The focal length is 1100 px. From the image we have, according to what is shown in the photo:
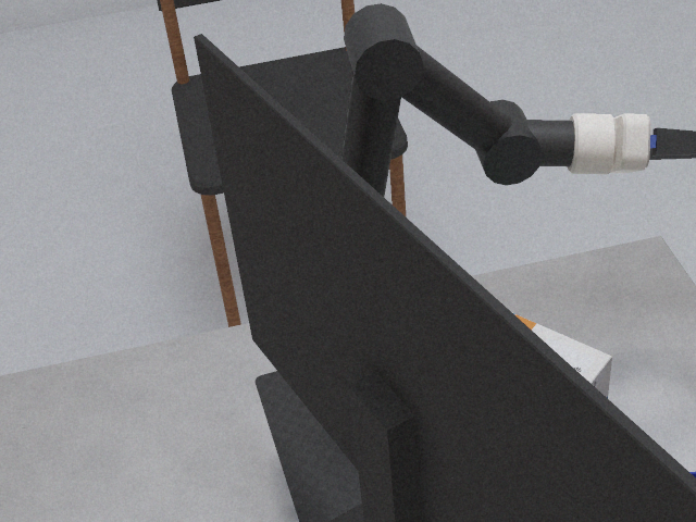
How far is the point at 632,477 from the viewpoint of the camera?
0.58 m

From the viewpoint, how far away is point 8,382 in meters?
1.27

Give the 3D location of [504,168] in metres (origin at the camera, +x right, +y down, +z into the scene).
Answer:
(0.163, -0.097, 1.155)

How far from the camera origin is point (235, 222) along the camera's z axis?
102.8 centimetres

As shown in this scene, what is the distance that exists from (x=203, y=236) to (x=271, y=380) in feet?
5.02

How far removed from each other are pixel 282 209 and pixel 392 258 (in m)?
0.18

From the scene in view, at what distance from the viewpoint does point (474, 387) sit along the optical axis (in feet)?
2.32

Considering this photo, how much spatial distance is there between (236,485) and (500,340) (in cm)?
55.7

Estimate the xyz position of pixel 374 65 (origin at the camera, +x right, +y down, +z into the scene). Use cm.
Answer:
(2.4, -17.7, 99.7)

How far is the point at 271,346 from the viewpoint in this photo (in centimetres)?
109.4

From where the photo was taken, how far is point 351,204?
0.76 metres

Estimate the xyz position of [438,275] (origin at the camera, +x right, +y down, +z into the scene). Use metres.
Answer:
(0.057, 0.009, 0.687)

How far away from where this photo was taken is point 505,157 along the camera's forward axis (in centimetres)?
114.6

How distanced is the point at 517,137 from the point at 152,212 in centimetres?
182.2

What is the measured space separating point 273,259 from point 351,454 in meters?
0.19

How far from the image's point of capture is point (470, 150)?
291.6cm

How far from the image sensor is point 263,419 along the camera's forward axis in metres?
1.20
